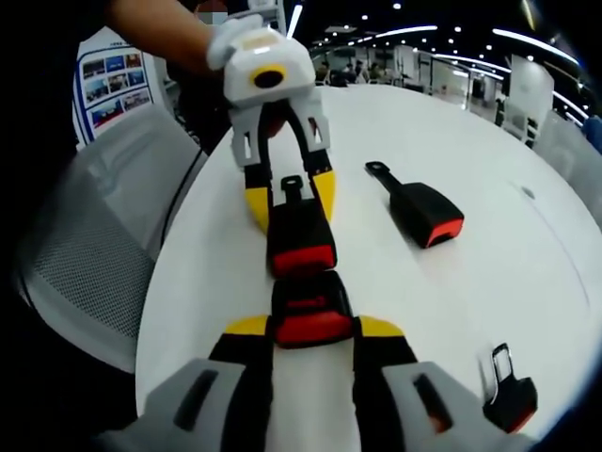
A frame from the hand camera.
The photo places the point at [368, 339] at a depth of 8.2 cm.
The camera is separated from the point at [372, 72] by 393.5 cm.
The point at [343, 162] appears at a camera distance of 27.7 cm.
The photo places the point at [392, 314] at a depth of 12.3 cm.
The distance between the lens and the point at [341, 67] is 409.9 cm.
